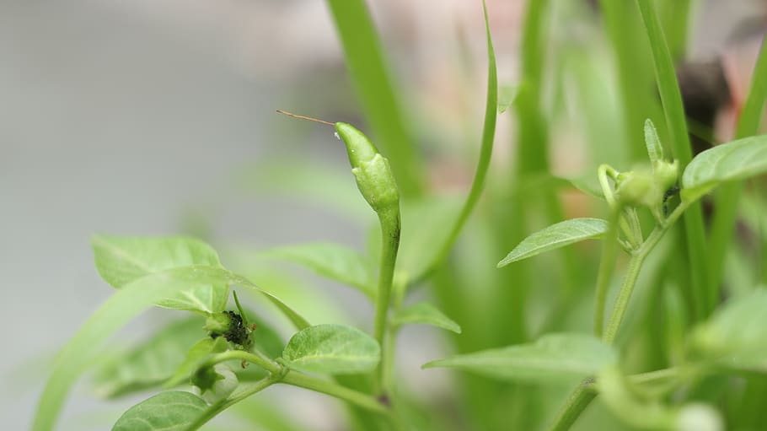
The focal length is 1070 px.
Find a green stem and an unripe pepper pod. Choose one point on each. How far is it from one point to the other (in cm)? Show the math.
Green stem: at (385, 282), depth ≈ 17.0 cm
Unripe pepper pod: at (369, 169), depth ≈ 16.0 cm
Gap in the image plane ≈ 1.8 cm
Depth gap = 17.0 − 16.0 = 1.0 cm
Total distance = √(gap in the image plane² + depth gap²) = √(1.8² + 1.0²) = 2.1 cm
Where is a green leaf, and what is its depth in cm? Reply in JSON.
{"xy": [537, 359], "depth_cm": 13.9}
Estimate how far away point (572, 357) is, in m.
0.14
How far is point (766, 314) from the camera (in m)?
0.13
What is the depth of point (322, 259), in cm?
19.1
